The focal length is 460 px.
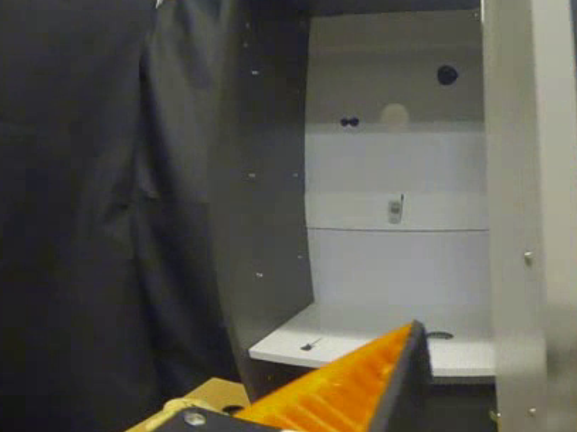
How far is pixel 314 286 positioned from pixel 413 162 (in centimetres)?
32.3

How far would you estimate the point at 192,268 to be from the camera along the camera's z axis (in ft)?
4.142

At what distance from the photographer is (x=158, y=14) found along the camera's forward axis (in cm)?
138.9

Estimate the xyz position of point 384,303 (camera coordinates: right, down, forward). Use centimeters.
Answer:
(16.1, 18.1, 81.7)

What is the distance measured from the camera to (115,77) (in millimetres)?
1305

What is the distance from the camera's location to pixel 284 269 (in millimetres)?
765

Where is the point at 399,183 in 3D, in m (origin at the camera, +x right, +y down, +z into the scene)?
(0.192, -0.065, 0.789)

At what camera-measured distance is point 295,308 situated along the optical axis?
79.3 centimetres

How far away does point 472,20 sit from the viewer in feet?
2.355

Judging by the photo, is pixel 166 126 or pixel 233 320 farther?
pixel 166 126

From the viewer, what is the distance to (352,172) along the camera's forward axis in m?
0.822

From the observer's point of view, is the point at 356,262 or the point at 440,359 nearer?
the point at 440,359

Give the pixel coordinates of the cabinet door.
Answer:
(530,196)

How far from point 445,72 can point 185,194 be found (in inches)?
32.60

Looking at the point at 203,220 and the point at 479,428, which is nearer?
the point at 479,428

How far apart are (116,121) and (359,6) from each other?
2.941ft

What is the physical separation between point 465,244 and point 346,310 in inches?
9.84

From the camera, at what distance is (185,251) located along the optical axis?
4.183ft
